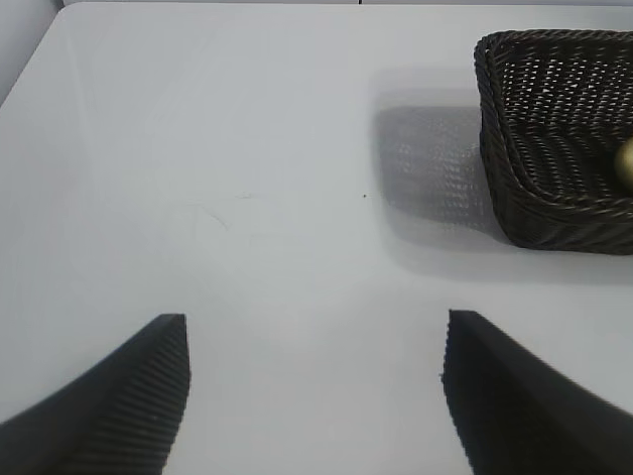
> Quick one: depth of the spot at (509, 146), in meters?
That's 0.383 meters.
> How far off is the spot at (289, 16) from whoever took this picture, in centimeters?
Maybe 64.2 centimeters.
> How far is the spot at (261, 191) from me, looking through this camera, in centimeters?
I'd estimate 46.7 centimeters.
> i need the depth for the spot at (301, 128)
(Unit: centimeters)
Depth: 52.0 centimeters.
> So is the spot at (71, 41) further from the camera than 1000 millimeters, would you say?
nope
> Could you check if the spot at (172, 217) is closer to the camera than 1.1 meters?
yep
